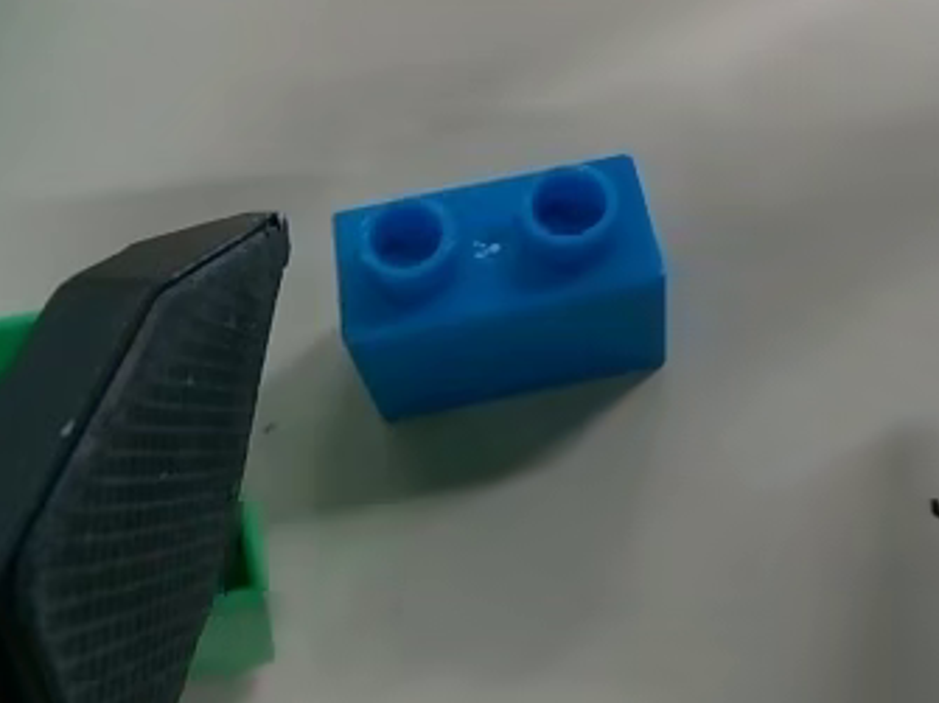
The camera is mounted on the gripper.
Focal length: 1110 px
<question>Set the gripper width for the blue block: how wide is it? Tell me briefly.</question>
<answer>The real width of the blue block is roughly 30mm.</answer>
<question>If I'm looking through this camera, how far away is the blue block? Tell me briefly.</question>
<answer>From the lens, the blue block is about 103mm away.</answer>
